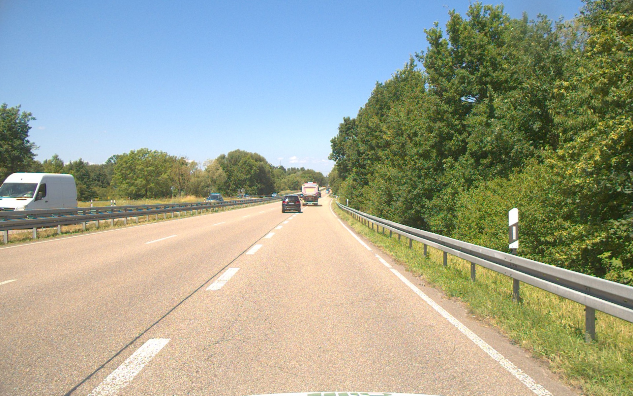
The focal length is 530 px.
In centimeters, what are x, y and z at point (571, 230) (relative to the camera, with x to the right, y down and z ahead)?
(415, 56, 884)

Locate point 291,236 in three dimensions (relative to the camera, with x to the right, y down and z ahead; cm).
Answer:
(-123, 159, 2157)

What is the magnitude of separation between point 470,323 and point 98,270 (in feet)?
26.7

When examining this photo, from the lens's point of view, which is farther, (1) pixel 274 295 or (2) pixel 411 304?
(1) pixel 274 295

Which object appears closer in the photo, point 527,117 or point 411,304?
point 411,304

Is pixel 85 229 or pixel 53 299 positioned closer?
pixel 53 299

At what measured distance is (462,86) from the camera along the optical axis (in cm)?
2173

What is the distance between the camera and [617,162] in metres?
8.78

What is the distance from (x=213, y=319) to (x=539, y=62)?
14.4 m

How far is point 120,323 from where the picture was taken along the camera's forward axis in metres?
6.48

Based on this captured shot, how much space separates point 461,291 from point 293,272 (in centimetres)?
406

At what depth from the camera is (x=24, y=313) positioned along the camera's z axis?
7080mm

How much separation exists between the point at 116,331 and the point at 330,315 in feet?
8.72

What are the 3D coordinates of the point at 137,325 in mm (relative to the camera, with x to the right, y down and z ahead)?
(-2212, 1494, 6407)

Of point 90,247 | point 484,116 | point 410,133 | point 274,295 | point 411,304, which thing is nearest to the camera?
point 411,304

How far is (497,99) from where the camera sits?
59.2 feet

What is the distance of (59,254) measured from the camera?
14.3m

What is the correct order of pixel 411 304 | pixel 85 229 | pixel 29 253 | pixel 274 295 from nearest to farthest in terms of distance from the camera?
pixel 411 304, pixel 274 295, pixel 29 253, pixel 85 229

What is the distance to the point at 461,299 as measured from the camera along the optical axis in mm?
8211

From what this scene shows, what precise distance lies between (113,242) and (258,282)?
10.5m

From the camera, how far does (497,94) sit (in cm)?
2074

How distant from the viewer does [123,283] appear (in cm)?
950

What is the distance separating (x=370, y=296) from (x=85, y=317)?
414cm
